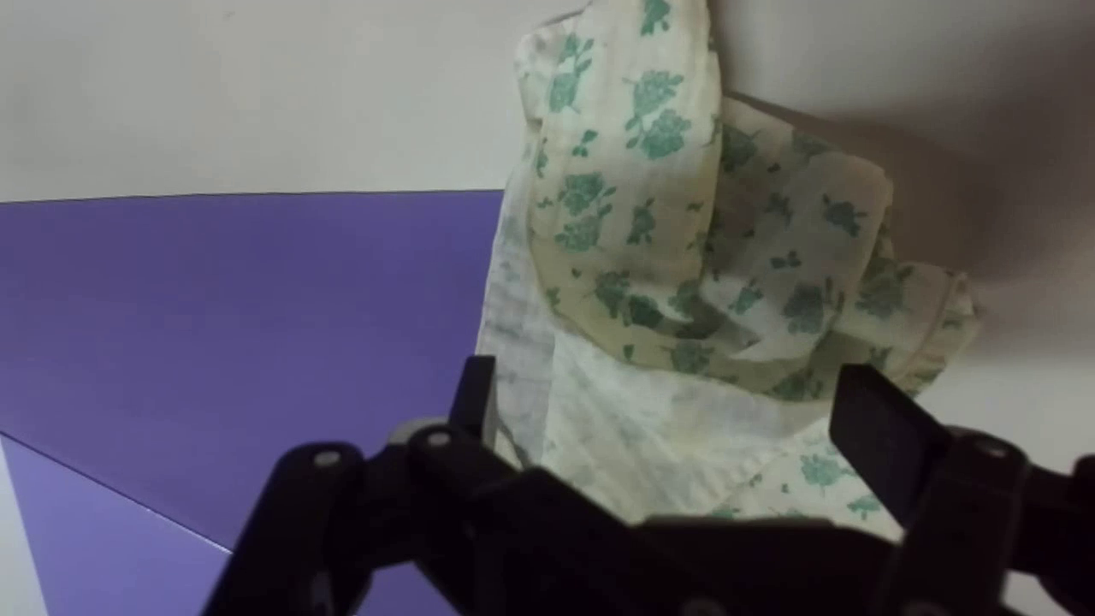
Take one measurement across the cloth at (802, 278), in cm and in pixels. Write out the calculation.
Physical size ≈ 16.4 cm
Opposite edges: (496, 237), (971, 302)
Apparent size = sqrt((971 - 496)^2 + (302 - 237)^2) = 479 px
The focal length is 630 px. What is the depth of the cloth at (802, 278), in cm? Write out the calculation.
Depth = focal length * physical size / apparent size = 630 * 16.4 / 479 = 21.6 cm
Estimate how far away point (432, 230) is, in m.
0.239
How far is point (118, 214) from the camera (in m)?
0.256
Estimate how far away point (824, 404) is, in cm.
19.2
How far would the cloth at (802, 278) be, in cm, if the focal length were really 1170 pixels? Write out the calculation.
Depth = focal length * physical size / apparent size = 1170 * 16.4 / 479 = 40.1 cm
